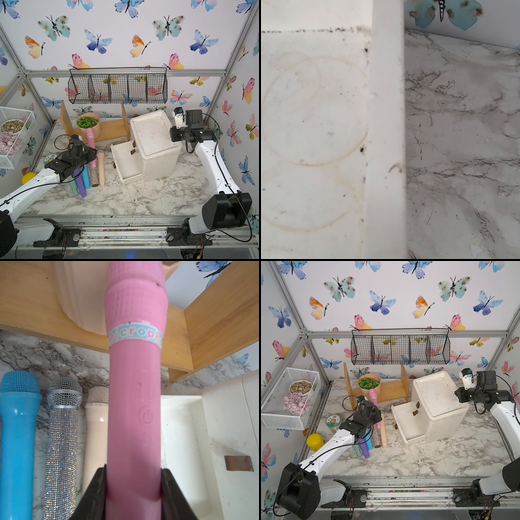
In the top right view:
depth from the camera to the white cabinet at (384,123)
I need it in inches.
The camera is 4.1 inches from the white cabinet at (384,123).
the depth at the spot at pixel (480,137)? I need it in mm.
398 millimeters from the camera.
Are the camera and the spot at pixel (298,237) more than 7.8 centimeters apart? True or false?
True.
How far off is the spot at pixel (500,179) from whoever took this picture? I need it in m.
I'd say 0.371 meters.
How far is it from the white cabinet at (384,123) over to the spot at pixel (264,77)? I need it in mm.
It's about 90 millimeters.
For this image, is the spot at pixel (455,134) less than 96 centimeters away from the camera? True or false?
True.
